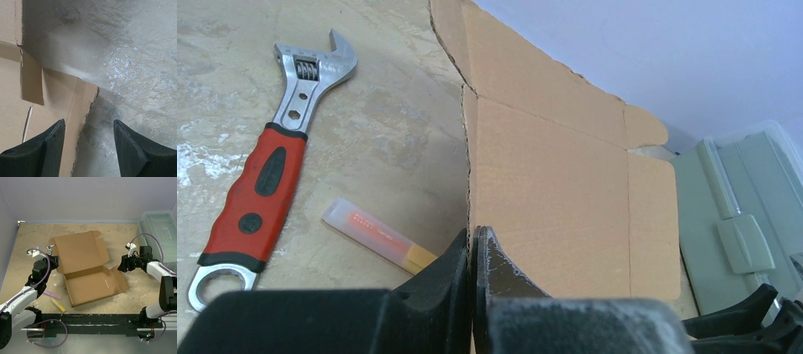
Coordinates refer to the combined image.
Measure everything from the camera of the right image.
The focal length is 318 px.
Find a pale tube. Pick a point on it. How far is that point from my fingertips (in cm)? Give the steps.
Where the fingertips would meet: pixel (477, 231), depth ≈ 14.8 cm
Pale tube: pixel (372, 234), depth ≈ 25.7 cm
Forward = object depth - fingertip depth = 25.7 - 14.8 = 10.9 cm
Right of the fingertips ≈ -9.1 cm
Down from the fingertips ≈ 2.1 cm
Distance = √(forward² + right² + down²) = √(10.9² + (-9.1)² + 2.1²) = 14.4 cm
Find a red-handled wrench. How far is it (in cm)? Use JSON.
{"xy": [265, 162], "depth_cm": 22.8}
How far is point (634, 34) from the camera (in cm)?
54.4
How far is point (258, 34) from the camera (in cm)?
27.6
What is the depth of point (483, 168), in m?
0.175
